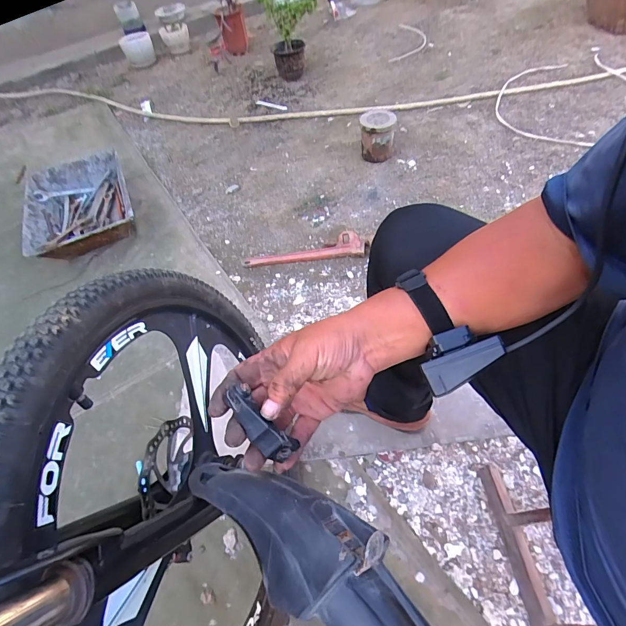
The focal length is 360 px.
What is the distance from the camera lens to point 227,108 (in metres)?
1.67

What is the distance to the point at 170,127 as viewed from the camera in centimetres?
161.0

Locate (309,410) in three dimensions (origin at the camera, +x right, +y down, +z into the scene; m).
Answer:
(-0.003, 0.090, 0.331)

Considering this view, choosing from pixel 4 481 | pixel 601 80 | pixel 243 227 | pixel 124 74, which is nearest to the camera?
pixel 4 481

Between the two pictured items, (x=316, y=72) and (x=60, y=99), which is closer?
(x=316, y=72)

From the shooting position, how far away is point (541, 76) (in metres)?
1.40

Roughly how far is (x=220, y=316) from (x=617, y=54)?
6.301 ft

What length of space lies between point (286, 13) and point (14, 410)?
169.8 centimetres

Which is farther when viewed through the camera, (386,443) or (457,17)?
(457,17)

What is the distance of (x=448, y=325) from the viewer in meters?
0.32

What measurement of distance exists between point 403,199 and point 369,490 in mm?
852

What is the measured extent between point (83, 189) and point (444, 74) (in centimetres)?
149.7

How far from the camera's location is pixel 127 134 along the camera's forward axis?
1.61 meters

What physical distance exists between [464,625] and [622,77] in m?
1.80

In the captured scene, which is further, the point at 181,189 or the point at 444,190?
the point at 181,189

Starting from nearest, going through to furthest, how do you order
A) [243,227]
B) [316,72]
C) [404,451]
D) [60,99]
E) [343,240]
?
1. [404,451]
2. [343,240]
3. [243,227]
4. [316,72]
5. [60,99]

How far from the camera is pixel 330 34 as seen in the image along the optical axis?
178.3cm

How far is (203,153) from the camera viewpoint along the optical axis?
4.791ft

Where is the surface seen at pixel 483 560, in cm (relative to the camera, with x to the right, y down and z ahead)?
(29.0, 42.1, 61.2)

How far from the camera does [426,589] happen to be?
0.59 meters

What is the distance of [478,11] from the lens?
66.03 inches

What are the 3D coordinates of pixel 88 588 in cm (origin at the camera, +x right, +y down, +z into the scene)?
(-13.9, 17.0, 22.5)

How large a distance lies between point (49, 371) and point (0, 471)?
0.247 feet
